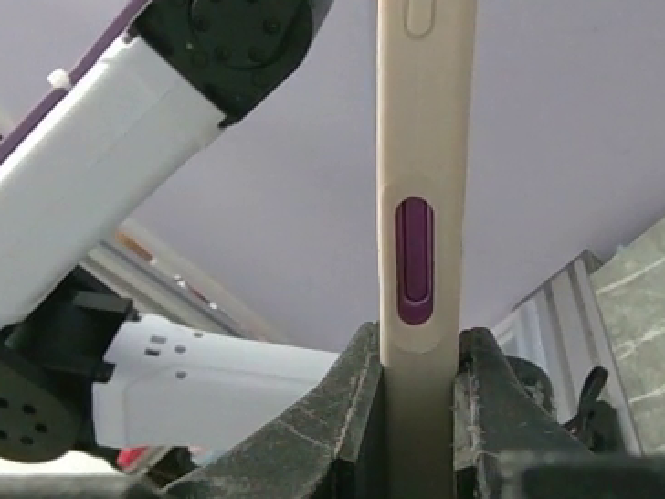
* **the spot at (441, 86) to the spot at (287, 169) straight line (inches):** 25
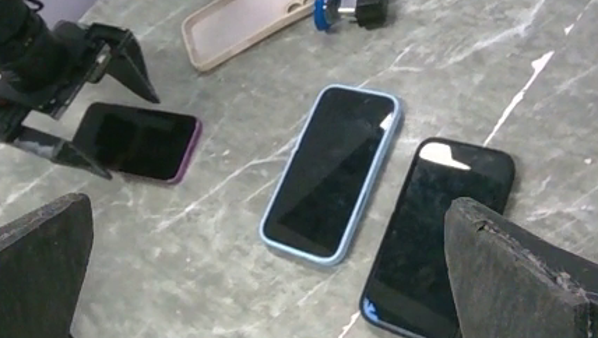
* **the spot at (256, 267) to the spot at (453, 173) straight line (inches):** 7
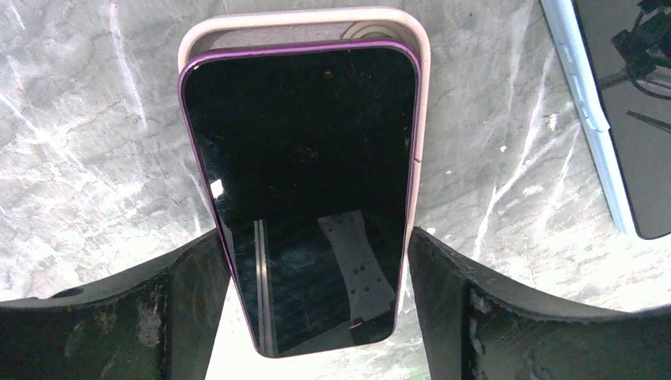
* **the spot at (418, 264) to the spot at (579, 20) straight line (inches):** 4
